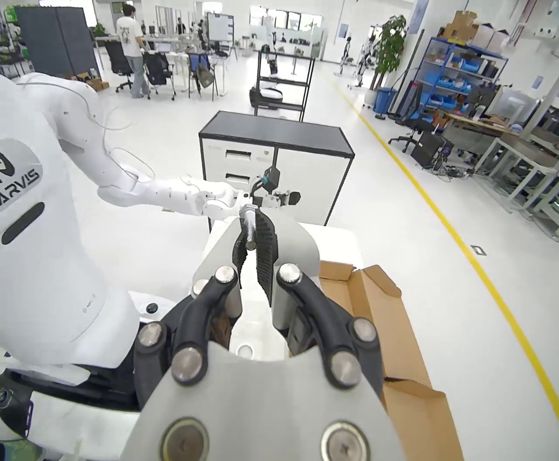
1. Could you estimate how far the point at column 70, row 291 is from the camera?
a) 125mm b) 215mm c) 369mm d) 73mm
c) 369mm
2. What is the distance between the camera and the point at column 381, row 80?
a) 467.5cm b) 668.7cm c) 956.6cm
a) 467.5cm
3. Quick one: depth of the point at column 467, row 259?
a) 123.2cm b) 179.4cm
b) 179.4cm
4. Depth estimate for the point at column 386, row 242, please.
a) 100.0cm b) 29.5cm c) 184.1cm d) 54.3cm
c) 184.1cm
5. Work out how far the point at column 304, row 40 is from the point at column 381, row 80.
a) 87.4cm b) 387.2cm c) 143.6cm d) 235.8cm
d) 235.8cm
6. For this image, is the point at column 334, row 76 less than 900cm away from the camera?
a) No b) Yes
b) Yes
